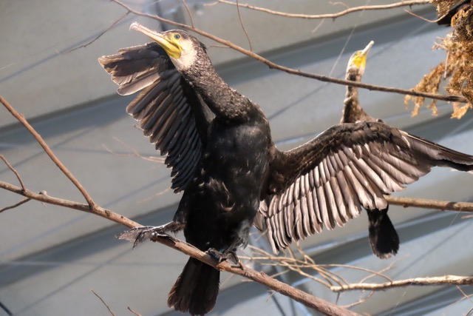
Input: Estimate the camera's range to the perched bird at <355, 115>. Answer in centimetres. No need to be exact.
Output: 267 centimetres
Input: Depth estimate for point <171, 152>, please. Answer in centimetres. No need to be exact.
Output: 214 centimetres
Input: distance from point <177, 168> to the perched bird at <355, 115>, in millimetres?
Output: 749 millimetres
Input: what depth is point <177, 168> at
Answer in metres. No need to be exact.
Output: 2.13 metres
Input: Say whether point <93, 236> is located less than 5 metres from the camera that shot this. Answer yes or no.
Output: Yes
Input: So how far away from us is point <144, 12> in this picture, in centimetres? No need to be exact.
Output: 194 centimetres
